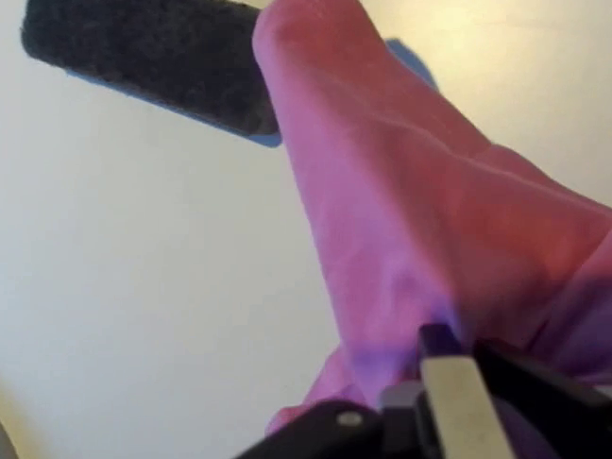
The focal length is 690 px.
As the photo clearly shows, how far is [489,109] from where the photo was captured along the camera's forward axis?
0.294 meters

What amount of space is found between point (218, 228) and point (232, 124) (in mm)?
60

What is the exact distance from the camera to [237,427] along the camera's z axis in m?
0.356

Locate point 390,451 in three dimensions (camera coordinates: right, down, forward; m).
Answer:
(0.014, 0.038, 0.115)

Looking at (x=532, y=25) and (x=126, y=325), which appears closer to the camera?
(x=532, y=25)

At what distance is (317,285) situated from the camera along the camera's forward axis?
330 mm

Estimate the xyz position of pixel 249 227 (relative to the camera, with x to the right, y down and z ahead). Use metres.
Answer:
(-0.027, -0.001, 0.338)

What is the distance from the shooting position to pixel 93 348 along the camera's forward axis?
381mm

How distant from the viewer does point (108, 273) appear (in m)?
0.371

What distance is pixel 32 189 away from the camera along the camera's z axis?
380mm

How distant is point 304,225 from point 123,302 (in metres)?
0.112

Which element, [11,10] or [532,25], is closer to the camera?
[532,25]

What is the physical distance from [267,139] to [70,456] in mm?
221

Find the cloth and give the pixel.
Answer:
[387,169]

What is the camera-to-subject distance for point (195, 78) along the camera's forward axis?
30.9 centimetres

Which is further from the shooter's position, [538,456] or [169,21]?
[169,21]

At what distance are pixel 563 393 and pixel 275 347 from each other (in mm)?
228

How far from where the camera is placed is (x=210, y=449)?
0.364m
